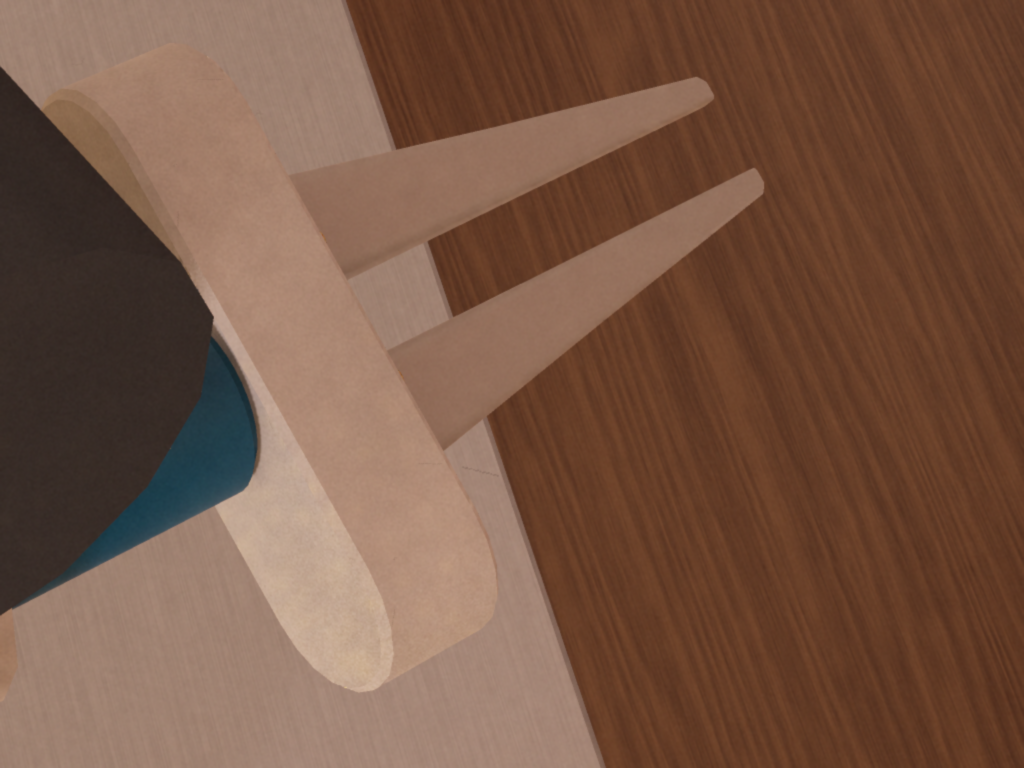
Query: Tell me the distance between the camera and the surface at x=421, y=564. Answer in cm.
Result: 66 cm
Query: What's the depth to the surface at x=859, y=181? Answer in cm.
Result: 206 cm
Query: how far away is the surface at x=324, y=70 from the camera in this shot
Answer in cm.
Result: 114 cm
